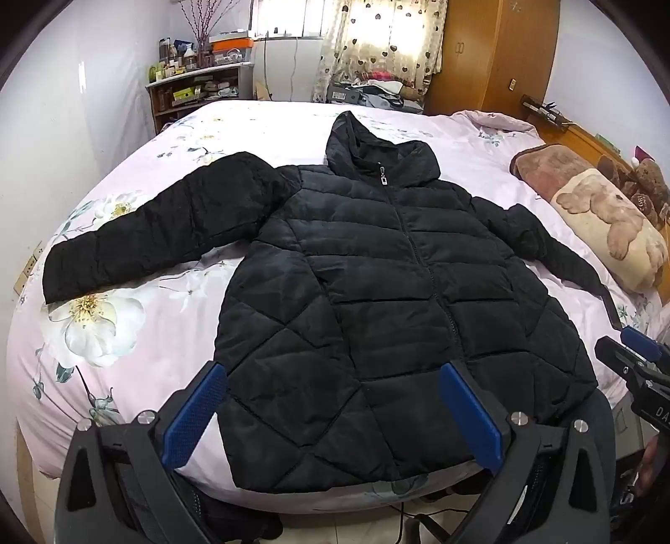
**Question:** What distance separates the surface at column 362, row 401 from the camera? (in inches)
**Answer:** 8.7 in

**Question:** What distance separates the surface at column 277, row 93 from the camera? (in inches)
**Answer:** 64.2 in

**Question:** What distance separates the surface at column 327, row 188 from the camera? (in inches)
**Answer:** 16.8 in

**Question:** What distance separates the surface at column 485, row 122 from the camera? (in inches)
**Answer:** 39.7 in

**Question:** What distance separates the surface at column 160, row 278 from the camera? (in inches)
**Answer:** 11.7 in

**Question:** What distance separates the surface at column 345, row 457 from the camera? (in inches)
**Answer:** 7.2 in

